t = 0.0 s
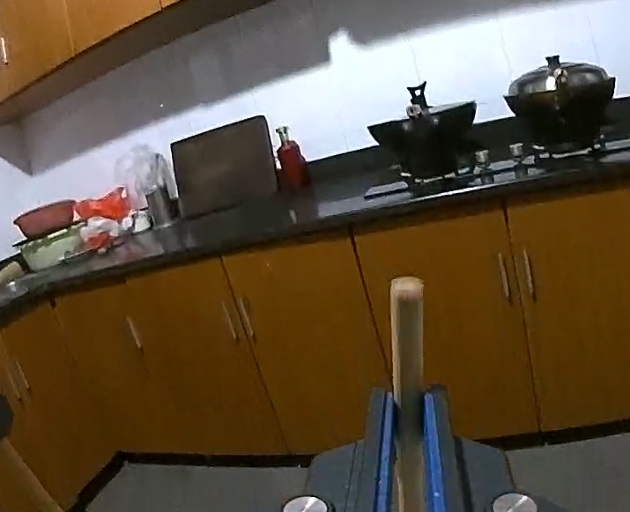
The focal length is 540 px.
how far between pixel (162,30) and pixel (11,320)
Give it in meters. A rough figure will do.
1.1 metres.
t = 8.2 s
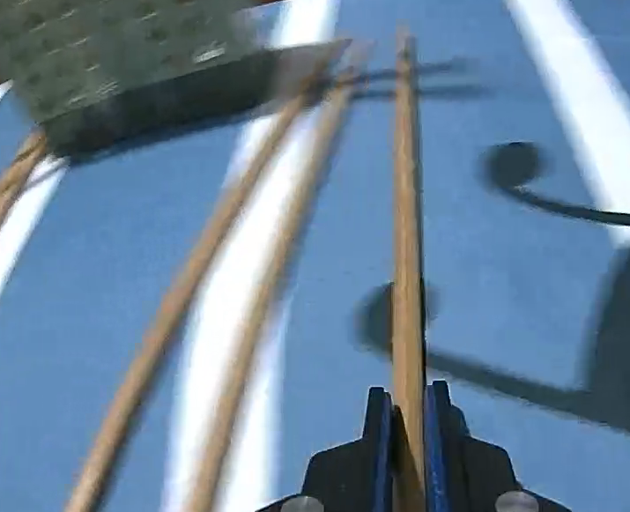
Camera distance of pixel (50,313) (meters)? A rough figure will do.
0.2 metres.
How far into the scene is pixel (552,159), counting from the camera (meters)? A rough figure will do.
0.2 metres.
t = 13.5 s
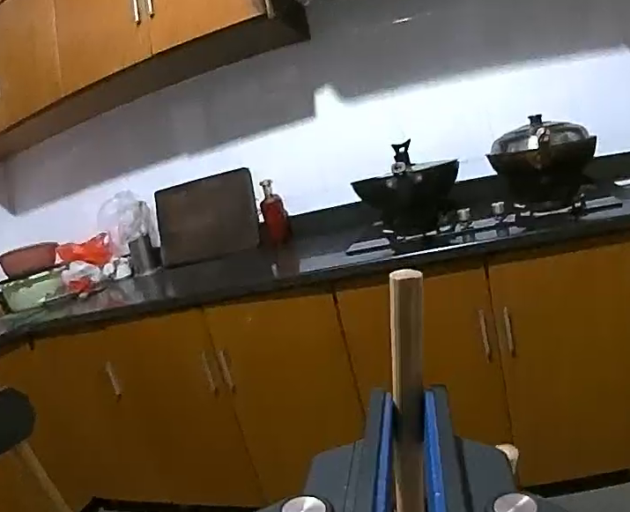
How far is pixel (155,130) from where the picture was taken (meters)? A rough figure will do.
2.1 metres.
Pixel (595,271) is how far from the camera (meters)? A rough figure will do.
1.2 metres.
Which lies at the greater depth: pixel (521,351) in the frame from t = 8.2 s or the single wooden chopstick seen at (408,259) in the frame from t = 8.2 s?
The single wooden chopstick seen at (408,259) in the frame from t = 8.2 s.
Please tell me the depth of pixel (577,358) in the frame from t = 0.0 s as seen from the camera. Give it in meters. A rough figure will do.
1.3 metres.
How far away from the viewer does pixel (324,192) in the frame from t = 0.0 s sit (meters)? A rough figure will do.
1.7 metres.
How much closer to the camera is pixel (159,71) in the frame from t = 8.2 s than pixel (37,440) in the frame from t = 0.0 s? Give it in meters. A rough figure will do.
1.4 metres.
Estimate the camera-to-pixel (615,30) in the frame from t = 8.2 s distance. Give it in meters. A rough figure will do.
0.2 metres.
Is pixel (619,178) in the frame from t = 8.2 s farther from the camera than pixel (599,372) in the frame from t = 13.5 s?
No.
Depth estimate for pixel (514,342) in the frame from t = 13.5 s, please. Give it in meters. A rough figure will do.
1.3 metres.
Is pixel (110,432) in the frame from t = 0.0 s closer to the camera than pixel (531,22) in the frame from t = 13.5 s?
No.
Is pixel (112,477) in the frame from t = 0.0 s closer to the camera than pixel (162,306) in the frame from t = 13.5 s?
No.
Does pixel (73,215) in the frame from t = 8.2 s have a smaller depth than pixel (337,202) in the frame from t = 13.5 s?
Yes.
